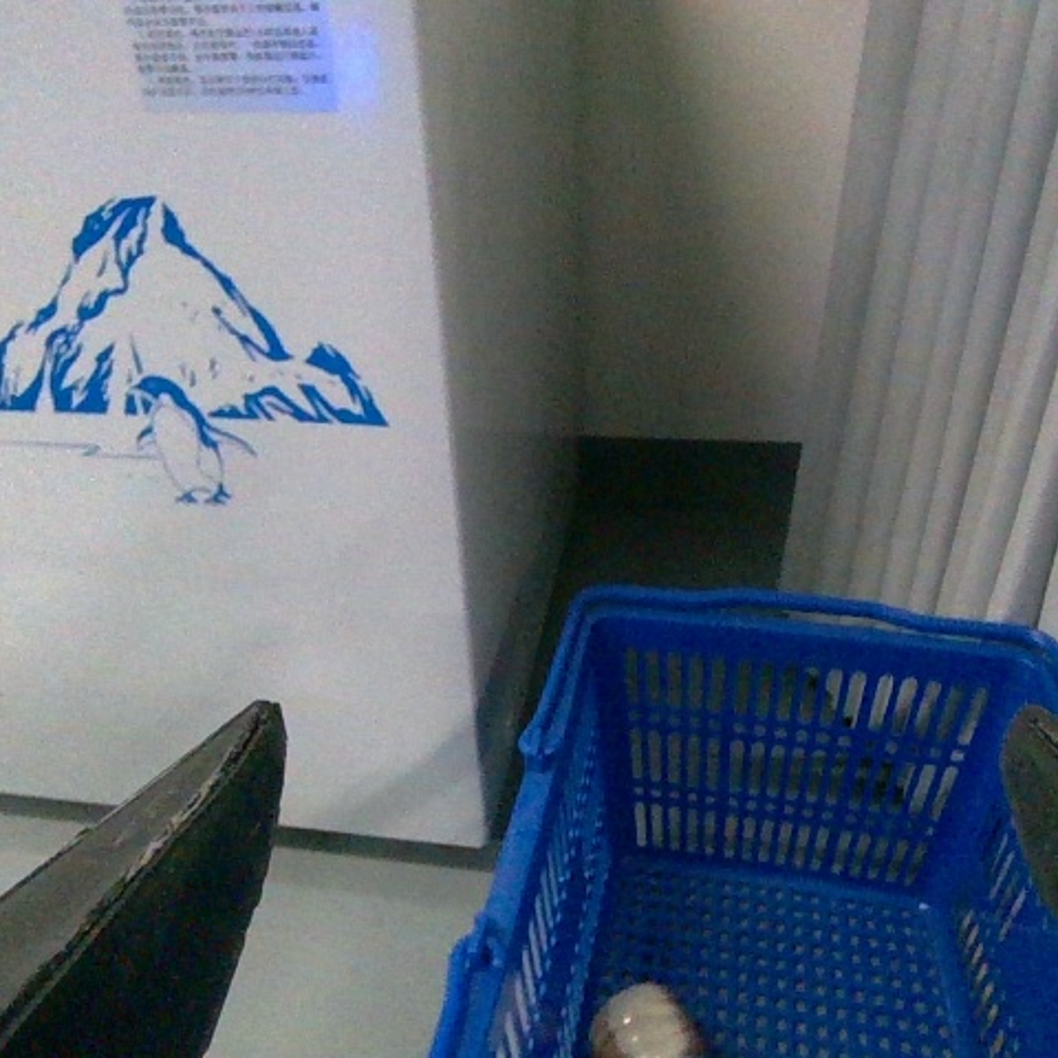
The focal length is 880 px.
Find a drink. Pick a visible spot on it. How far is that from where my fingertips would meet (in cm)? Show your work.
Where the fingertips would meet: at (634, 737), depth ≈ 10.0 cm
Drink: at (635, 1026), depth ≈ 57.5 cm
Ahead = object depth - fingertip depth = 57.5 - 10.0 = 47.5 cm
Right of the fingertips ≈ 3.9 cm
Down from the fingertips ≈ 29.9 cm
Distance = √(ahead² + right² + down²) = √(47.5² + 3.9² + 29.9²) = 56.3 cm
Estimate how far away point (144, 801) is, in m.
0.08
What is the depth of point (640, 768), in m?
0.69
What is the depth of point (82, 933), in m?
0.07
